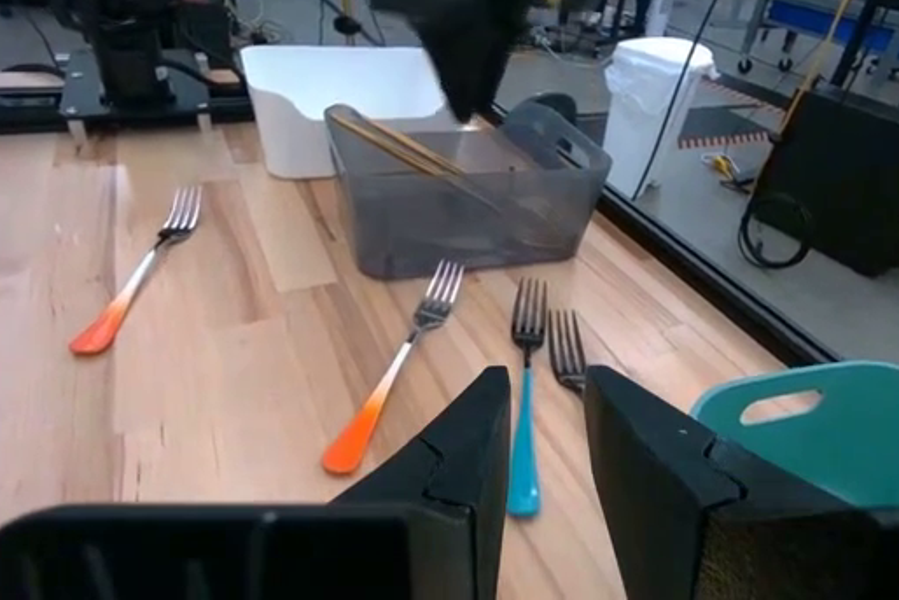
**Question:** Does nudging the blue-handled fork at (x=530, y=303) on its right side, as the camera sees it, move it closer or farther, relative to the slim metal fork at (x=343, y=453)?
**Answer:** Closer

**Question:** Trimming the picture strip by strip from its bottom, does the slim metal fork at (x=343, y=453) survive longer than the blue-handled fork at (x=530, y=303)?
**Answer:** No

